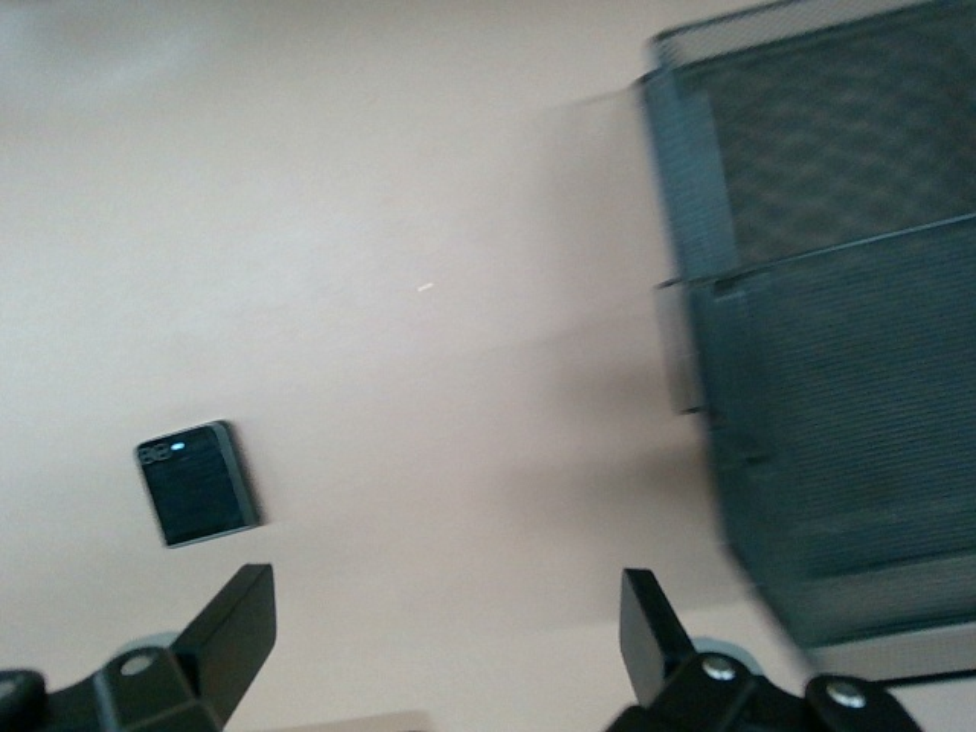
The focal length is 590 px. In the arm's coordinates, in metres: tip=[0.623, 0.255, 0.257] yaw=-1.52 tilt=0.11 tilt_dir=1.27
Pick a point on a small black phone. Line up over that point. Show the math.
Small black phone: pixel (199, 487)
Where the gripper would land: (510, 423)
Gap right in the picture ≈ -0.236 m
Gap up in the picture ≈ -0.048 m
Picture right, in the arm's axes = (cos(yaw), sin(yaw)) = (cos(-1.52), sin(-1.52)) = (0.051, -0.999)
Picture up, in the arm's axes = (-sin(yaw), cos(yaw)) = (0.999, 0.051)
Move = gap right × picture right + gap up × picture up = -0.236 × (0.051, -0.999) + (-0.048) × (0.999, 0.051) = (-0.060, 0.233) m
Goal = tip + move = (0.623, 0.255) + (-0.060, 0.233) = (0.563, 0.488) m
Distance to move = √((-0.060)² + 0.233²) = 0.241 m
Already lined up (within 0.02 m)? 0.241 ≥ 0.02, so no
